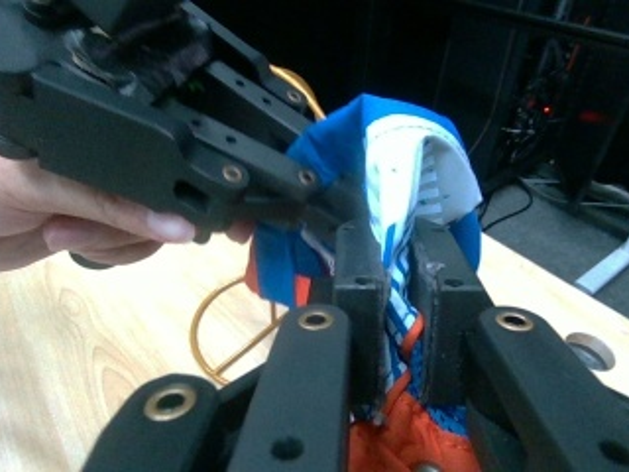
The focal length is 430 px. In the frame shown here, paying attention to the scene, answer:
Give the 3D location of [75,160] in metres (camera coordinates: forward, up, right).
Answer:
(0.113, 0.019, -0.061)

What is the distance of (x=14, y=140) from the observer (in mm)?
112

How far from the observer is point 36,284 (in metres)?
0.475

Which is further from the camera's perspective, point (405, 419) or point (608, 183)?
point (608, 183)

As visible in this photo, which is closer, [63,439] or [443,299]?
[443,299]

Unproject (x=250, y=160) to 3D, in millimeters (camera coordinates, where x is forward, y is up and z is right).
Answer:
(122, 21, -18)

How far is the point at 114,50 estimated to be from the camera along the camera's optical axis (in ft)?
0.397

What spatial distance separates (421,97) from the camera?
61.26 inches

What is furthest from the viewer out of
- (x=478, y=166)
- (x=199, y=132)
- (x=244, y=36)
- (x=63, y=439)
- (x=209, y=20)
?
(x=478, y=166)

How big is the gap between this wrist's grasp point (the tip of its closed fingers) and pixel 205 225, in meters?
0.050

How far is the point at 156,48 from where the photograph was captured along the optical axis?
13.3cm

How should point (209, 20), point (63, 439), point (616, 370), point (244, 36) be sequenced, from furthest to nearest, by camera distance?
point (244, 36) > point (616, 370) > point (63, 439) > point (209, 20)

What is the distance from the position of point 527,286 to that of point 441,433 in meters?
0.486

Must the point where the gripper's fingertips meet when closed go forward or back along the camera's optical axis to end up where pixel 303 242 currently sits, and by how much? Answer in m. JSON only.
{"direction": "forward", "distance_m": 0.036}

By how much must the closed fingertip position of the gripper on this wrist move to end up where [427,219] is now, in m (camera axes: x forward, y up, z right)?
(0.004, 0.011, 0.014)

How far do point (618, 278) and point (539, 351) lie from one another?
173.5cm

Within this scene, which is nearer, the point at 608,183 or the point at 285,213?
the point at 285,213

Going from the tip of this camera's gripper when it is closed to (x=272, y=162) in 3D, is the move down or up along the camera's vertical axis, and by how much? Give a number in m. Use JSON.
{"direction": "up", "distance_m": 0.028}

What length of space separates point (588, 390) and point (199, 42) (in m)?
0.146

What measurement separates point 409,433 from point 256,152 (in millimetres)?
84

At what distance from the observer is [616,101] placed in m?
1.366

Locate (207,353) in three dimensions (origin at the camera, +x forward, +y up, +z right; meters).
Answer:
(0.409, -0.110, -0.100)

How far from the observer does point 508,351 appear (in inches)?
2.35

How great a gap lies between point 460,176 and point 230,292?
15.62 inches

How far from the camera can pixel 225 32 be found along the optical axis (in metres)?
0.158

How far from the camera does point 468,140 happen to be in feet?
5.072

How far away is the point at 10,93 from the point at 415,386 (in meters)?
0.111
